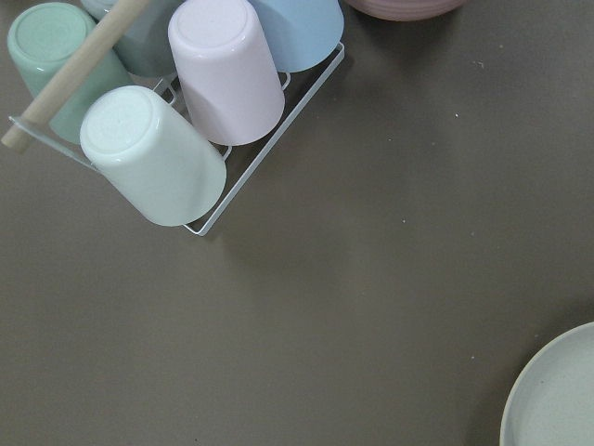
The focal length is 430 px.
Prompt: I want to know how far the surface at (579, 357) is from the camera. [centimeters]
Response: 35.4

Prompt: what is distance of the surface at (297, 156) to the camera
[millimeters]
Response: 415

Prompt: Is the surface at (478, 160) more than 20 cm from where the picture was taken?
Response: yes

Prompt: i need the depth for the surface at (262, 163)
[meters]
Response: 0.418

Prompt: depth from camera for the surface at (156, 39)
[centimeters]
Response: 31.8

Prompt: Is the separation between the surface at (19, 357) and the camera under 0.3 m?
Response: no

